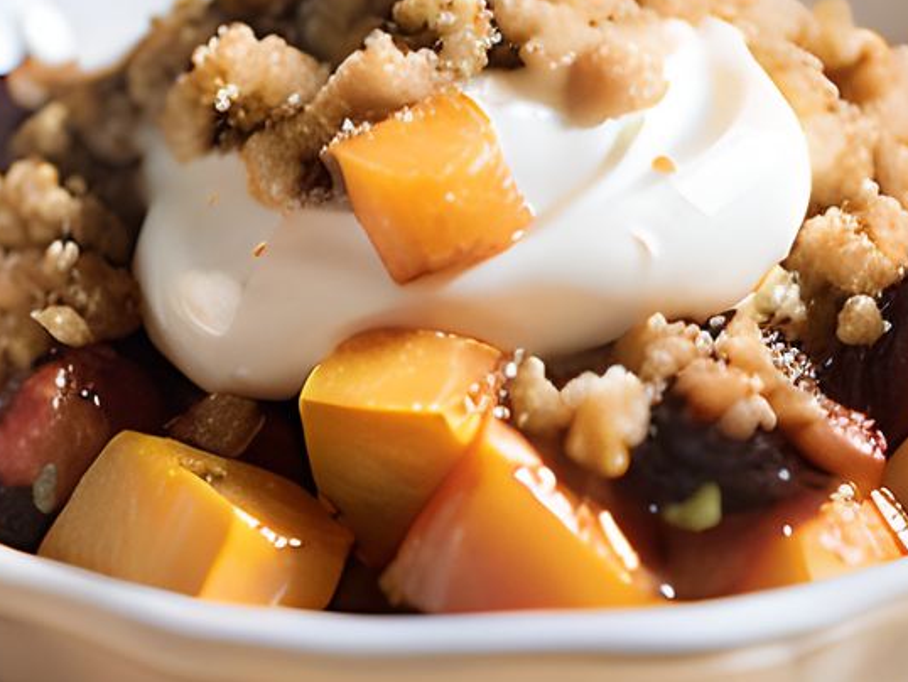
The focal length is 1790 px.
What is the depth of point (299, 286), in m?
0.166
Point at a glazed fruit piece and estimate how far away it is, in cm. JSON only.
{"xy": [199, 525], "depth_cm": 15.3}
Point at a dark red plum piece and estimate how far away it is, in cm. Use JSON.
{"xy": [713, 463], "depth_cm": 15.4}
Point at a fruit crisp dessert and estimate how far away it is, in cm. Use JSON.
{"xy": [481, 279], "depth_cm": 16.3}
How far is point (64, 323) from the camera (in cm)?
17.2
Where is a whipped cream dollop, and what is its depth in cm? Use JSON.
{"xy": [540, 291], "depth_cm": 16.4}
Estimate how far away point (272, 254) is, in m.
0.167
